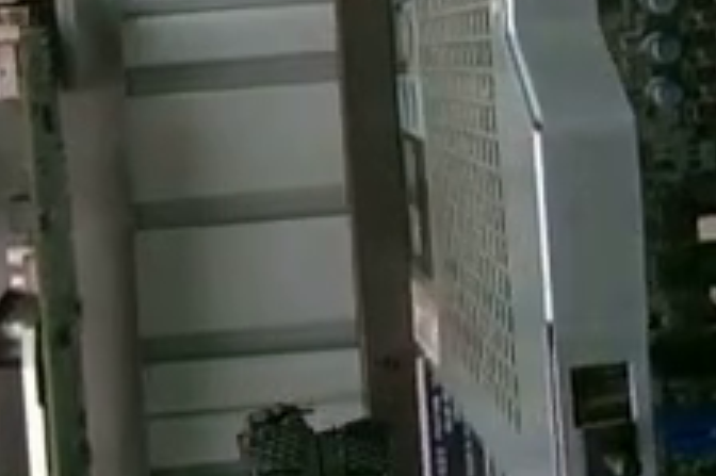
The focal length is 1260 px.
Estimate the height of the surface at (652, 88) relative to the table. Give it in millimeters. About 18 millimetres.
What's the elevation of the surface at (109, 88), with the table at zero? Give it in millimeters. About 0 millimetres.
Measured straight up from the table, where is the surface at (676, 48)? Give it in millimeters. About 22 millimetres.
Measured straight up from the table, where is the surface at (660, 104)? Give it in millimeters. About 20 millimetres.
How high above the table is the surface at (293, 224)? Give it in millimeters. About 0 millimetres.
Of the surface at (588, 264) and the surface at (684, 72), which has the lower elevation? The surface at (684, 72).
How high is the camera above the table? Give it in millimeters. About 369 millimetres.
